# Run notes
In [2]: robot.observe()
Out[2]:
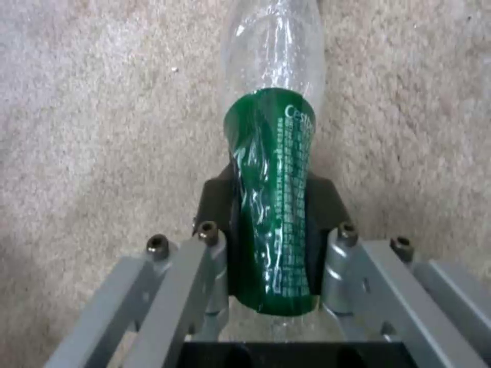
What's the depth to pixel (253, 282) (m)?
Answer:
0.093
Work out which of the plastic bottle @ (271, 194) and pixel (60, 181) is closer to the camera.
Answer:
plastic bottle @ (271, 194)
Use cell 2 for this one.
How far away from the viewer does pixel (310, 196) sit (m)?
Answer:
0.102
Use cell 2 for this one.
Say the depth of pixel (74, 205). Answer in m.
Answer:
0.179
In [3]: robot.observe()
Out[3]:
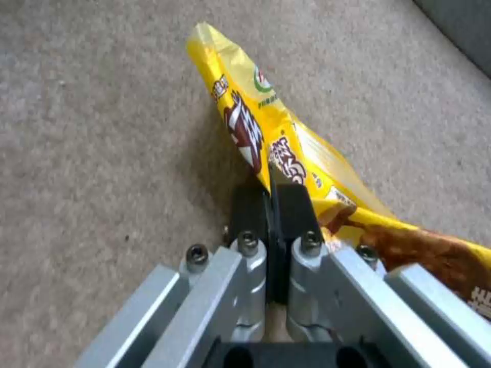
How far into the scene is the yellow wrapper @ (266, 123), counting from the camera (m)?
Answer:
0.140
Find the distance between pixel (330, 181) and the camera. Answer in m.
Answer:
0.142
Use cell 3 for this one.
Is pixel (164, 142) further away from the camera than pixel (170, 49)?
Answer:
Nope.
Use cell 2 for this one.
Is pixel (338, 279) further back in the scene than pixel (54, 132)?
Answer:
Nope.
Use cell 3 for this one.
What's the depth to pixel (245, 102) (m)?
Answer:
0.135
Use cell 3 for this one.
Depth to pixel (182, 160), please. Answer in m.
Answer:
0.137
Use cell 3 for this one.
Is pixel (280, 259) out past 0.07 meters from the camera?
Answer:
Yep.
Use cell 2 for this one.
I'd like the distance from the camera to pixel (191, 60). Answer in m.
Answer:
0.178
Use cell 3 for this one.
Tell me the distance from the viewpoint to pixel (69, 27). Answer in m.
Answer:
0.146
